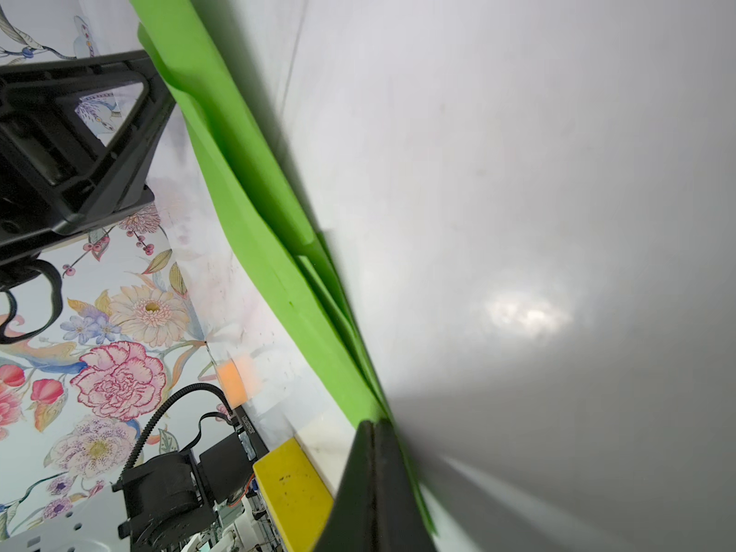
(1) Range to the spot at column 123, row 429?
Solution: It's about 62.2 cm away.
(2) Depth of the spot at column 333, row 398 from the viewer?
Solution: Its depth is about 12.2 cm.
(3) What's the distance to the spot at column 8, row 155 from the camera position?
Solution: 13.1 cm from the camera.
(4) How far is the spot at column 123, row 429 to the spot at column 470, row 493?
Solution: Roughly 77.9 cm.
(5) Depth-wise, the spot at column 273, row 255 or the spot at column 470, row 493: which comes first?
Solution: The closer one is the spot at column 470, row 493.
